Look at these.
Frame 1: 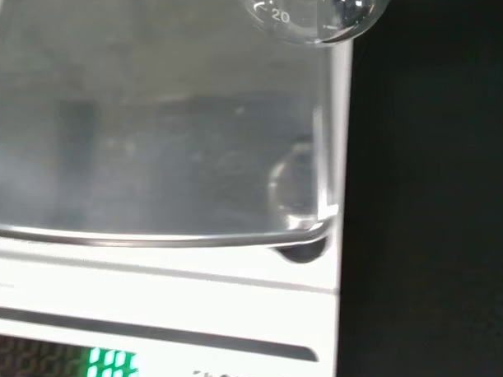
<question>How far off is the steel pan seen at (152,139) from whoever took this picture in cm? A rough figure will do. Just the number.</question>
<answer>24</answer>
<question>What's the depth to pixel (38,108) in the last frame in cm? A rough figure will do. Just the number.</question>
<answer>25</answer>
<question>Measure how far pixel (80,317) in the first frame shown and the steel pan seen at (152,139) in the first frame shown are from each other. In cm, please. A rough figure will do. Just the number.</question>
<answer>9</answer>
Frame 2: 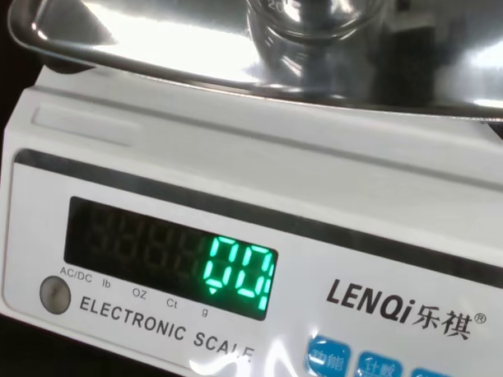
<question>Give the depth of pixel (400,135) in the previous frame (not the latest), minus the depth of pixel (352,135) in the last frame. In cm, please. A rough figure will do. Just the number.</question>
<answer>11</answer>
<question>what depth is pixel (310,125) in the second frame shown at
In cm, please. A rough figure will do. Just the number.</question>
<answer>17</answer>
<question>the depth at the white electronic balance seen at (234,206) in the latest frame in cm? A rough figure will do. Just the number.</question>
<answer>17</answer>
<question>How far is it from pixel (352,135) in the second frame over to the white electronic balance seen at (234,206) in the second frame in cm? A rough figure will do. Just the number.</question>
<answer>5</answer>
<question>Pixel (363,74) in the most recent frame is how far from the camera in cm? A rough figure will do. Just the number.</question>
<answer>15</answer>
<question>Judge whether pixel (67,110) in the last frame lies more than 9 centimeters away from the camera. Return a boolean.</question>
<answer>True</answer>
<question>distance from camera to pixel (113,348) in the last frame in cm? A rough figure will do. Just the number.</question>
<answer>18</answer>
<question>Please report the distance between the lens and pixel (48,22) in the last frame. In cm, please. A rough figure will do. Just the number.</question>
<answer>17</answer>
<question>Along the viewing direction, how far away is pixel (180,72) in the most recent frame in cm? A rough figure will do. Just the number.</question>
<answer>16</answer>
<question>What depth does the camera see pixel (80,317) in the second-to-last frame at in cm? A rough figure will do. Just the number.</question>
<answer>22</answer>
